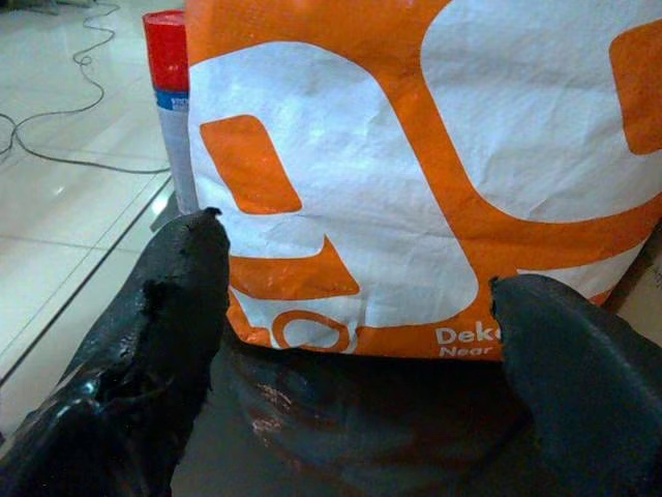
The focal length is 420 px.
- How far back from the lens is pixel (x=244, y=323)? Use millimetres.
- Its depth is about 317 millimetres.
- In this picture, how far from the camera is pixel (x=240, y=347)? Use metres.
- About 0.334 metres from the camera.
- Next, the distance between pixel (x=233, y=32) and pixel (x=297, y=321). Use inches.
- Just about 7.1 inches.
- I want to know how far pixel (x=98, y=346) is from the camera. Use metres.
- Roughly 0.060 metres.
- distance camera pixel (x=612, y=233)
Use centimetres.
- Its depth is about 22.3 centimetres.
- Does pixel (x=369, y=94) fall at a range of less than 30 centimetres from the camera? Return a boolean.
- True
